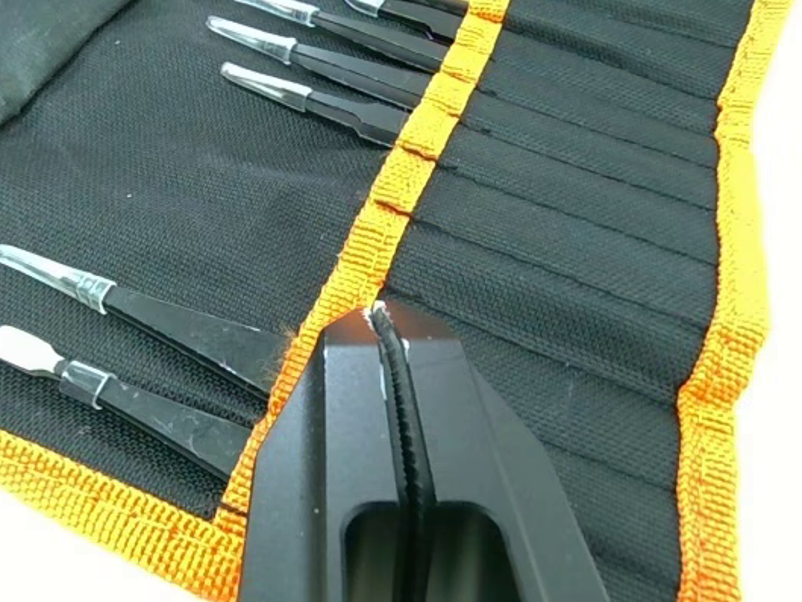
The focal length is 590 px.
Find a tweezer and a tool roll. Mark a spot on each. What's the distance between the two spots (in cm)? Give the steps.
Tweezer: pixel (375, 122), depth ≈ 13.5 cm
Tool roll: pixel (32, 94), depth ≈ 13.8 cm
Offset across the image ≈ 8.0 cm
Depth offset = 13.8 - 13.5 = 0.3 cm
Total distance = sqrt(offset across the image^2 + depth offset^2) = sqrt(8.0^2 + 0.3^2) = 8.0 cm
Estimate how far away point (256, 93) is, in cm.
14.2
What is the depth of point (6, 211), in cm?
11.8
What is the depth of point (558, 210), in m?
0.122
